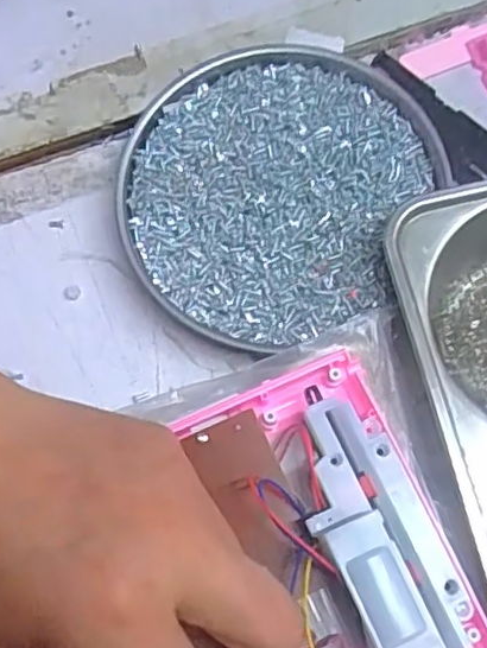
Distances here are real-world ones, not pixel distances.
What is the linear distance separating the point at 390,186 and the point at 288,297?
66 millimetres

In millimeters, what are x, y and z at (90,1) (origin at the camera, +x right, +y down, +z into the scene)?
(-71, -150, 355)

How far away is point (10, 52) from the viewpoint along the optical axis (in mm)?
344

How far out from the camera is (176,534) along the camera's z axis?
0.186m

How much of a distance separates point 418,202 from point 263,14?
0.423 feet

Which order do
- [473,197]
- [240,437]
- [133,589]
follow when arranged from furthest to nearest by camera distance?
[473,197], [240,437], [133,589]

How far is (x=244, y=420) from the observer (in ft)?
0.842

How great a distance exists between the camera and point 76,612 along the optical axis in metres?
0.168

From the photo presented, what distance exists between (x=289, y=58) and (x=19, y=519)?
23.3 cm

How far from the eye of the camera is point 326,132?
1.051 ft

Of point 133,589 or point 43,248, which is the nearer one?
point 133,589

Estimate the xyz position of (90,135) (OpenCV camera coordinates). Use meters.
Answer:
(-0.069, -0.084, 0.336)

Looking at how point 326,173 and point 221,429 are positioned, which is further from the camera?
point 326,173

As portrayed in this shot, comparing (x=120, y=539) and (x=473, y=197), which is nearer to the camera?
(x=120, y=539)

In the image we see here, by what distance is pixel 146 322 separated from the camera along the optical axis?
12.28 inches

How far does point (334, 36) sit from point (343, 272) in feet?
0.376

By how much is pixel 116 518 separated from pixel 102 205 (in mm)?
184

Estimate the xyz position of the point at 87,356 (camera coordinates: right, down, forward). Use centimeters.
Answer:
(-6.6, 1.4, 30.7)

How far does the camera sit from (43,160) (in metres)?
0.337

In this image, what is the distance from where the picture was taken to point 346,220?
1.009 ft

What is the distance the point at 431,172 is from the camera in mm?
308

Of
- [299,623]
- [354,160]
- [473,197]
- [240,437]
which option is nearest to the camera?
[299,623]

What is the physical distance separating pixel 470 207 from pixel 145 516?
18.3 centimetres
